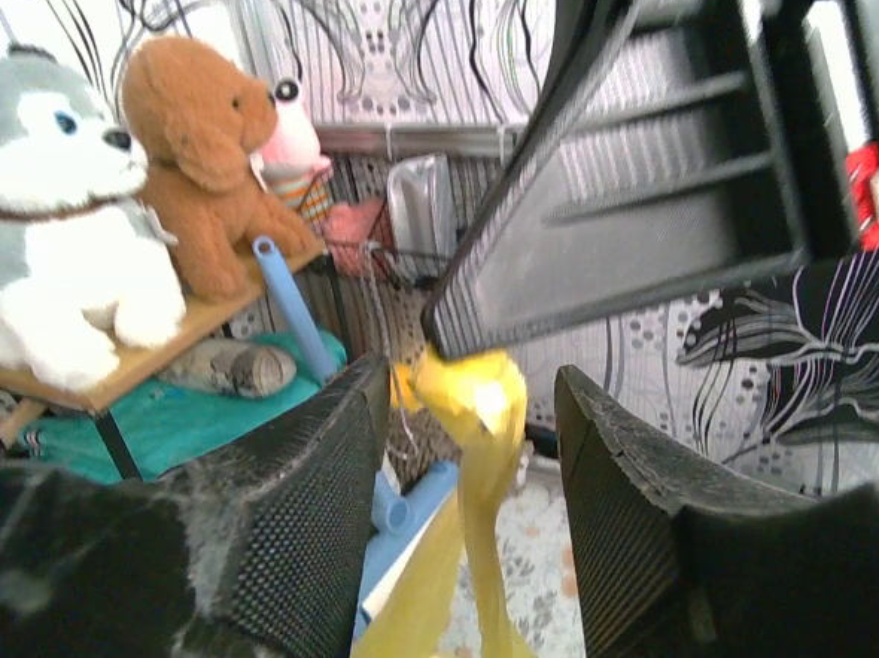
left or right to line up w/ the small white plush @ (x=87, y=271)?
Left.
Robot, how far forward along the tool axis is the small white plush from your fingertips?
Roughly 20.4 cm.
